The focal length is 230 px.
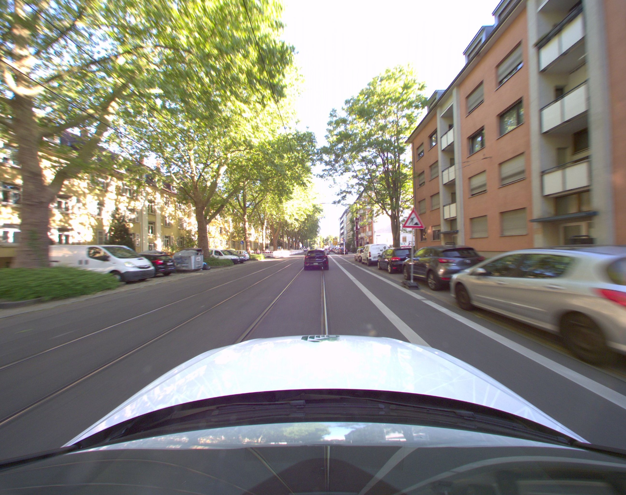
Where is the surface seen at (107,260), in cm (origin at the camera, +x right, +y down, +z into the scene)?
(-994, 67, 1109)

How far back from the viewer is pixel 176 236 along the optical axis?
121 ft

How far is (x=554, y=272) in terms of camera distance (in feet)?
12.0

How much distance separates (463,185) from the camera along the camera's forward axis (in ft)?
57.0

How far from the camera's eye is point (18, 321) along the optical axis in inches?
229

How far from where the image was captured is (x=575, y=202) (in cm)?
1006

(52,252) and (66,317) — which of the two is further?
(52,252)

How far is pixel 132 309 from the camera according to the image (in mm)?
6345

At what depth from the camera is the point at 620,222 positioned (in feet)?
27.4

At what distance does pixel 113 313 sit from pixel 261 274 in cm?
834

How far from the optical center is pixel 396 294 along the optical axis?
7.48 meters

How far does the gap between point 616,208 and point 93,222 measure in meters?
36.3

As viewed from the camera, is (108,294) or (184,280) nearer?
(108,294)

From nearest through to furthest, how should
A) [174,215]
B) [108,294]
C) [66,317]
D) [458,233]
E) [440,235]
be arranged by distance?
[66,317], [108,294], [458,233], [440,235], [174,215]

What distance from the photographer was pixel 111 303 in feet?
23.8

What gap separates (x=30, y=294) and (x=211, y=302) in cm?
587

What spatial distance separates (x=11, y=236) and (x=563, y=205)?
36.0 metres

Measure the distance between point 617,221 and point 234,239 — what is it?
5556cm

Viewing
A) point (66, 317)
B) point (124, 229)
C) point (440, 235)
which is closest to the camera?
point (66, 317)

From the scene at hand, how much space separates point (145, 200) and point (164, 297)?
95.4 ft

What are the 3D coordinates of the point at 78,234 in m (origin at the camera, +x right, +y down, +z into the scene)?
(-22.19, -1.05, 21.74)

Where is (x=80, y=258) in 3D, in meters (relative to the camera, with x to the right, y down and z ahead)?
(-11.24, 0.57, 11.12)

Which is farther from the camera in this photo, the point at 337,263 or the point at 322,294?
the point at 337,263
